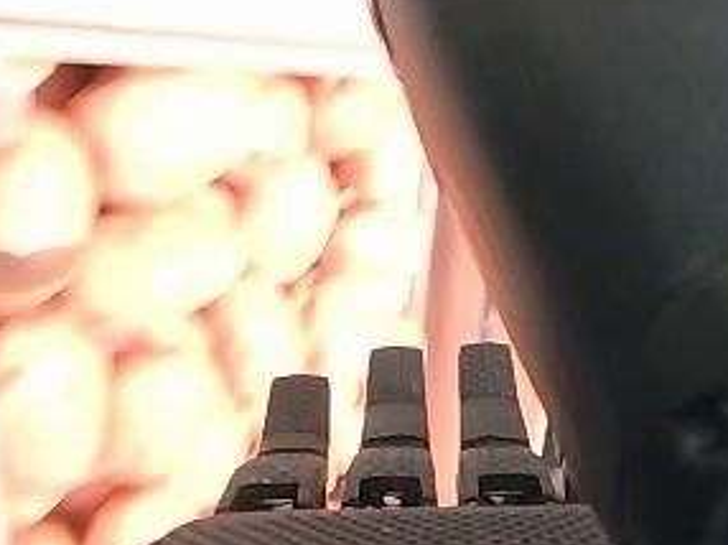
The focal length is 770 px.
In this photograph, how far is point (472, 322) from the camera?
1.812 ft

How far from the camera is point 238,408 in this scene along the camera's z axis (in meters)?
0.48

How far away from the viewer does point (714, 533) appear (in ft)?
0.18

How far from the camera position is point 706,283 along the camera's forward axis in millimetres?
53
